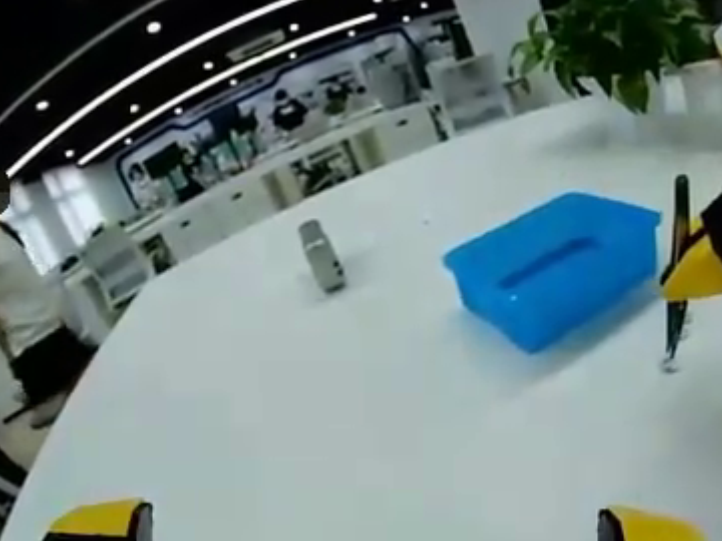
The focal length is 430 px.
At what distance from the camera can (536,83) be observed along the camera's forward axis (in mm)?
2498

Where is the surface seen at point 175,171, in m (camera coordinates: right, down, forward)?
(-2.198, -1.204, 4.613)

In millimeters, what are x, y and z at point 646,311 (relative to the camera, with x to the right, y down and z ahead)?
(219, 28, 272)

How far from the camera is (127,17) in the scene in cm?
267.1

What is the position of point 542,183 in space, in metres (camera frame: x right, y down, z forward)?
(0.268, -0.134, 0.583)

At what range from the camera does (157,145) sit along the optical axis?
178.76 inches

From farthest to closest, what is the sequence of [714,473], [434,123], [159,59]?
[159,59] > [434,123] > [714,473]

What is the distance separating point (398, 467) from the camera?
248 mm

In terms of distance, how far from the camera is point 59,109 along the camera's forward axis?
3.538 meters

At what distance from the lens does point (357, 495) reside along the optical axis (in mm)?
240

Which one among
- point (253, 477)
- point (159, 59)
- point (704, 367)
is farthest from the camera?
point (159, 59)

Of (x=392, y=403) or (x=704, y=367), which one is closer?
(x=704, y=367)

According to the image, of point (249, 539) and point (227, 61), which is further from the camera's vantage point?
point (227, 61)

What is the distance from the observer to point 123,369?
1.935 ft

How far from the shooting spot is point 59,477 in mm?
380

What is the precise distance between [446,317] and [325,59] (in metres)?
4.832

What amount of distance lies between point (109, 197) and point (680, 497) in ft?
18.772

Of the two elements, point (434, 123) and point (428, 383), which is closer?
point (428, 383)

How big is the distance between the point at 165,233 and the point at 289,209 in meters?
1.836

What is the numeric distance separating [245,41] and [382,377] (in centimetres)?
489.9

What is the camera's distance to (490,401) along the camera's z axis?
0.268 m

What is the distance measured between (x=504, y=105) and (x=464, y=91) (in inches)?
11.72

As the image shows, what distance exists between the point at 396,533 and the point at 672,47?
2.452ft
